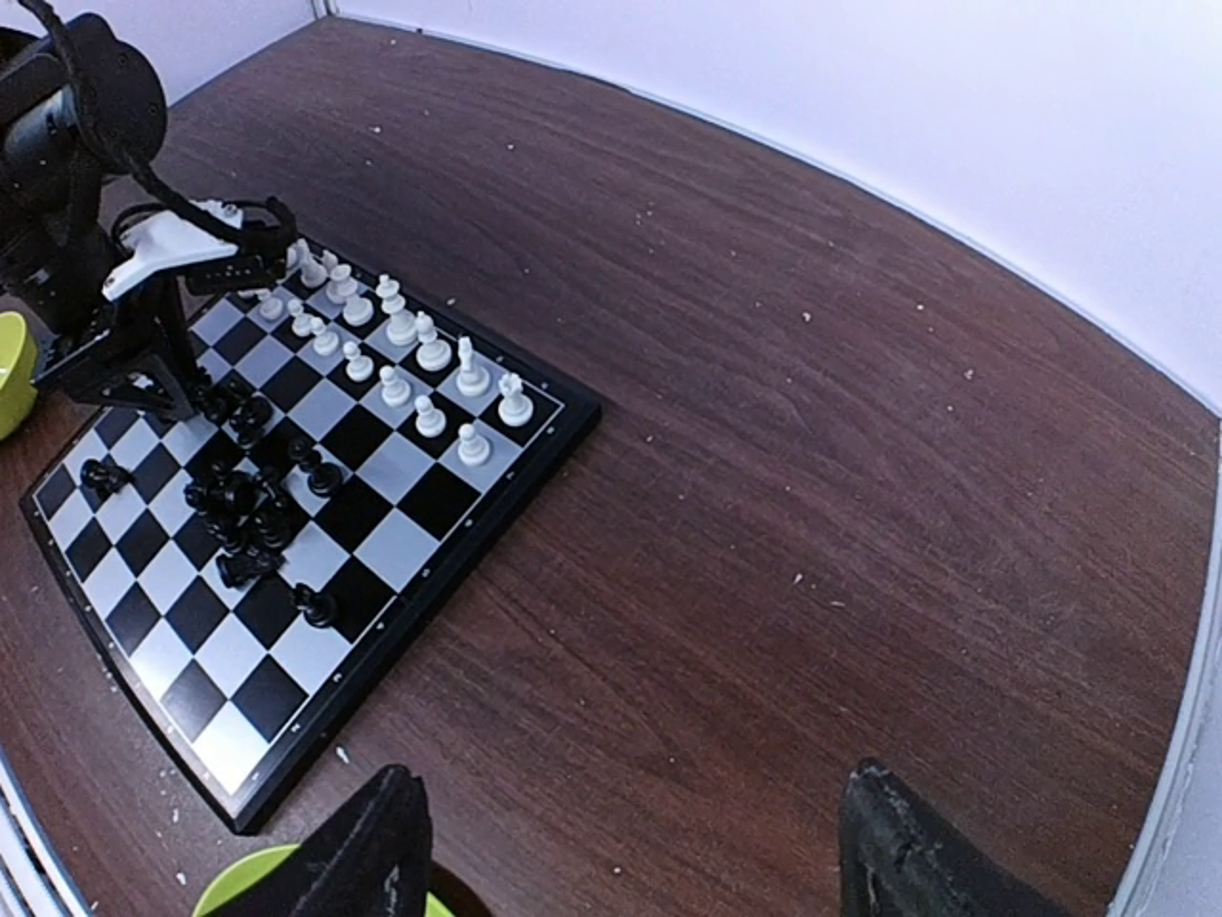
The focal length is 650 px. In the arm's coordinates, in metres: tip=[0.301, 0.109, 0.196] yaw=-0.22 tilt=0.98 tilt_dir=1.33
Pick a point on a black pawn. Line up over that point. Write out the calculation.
Black pawn: at (319, 610)
Going straight down, the gripper lands at: (617, 812)
Offset right in the image ≈ -0.134 m
Offset up in the image ≈ 0.080 m
Image right, in the arm's axes = (cos(yaw), sin(yaw)) = (cos(-0.22), sin(-0.22)) = (0.976, -0.218)
Image up, in the arm's axes = (-sin(yaw), cos(yaw)) = (0.218, 0.976)
Move = offset right · image right + offset up · image up = -0.134 · (0.976, -0.218) + 0.080 · (0.218, 0.976) = (-0.113, 0.107) m
Goal = tip + move = (0.301, 0.109) + (-0.113, 0.107) = (0.188, 0.216) m
Distance to move = √((-0.113)² + 0.107²) = 0.156 m
Lined up before the move (within 0.02 m)? 0.156 ≥ 0.02, so no
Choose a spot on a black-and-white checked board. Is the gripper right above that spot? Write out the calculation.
Black-and-white checked board: at (243, 686)
Going straight down, the gripper lands at: (617, 812)
Offset right in the image ≈ -0.177 m
Offset up in the image ≈ 0.043 m
Image right, in the arm's axes = (cos(yaw), sin(yaw)) = (cos(-0.22), sin(-0.22)) = (0.976, -0.218)
Image up, in the arm's axes = (-sin(yaw), cos(yaw)) = (0.218, 0.976)
Move = offset right · image right + offset up · image up = -0.177 · (0.976, -0.218) + 0.043 · (0.218, 0.976) = (-0.163, 0.081) m
Goal = tip + move = (0.301, 0.109) + (-0.163, 0.081) = (0.138, 0.190) m
Distance to move = √((-0.163)² + 0.081²) = 0.182 m
Lined up (within 0.02 m)? 0.182 ≥ 0.02, so no
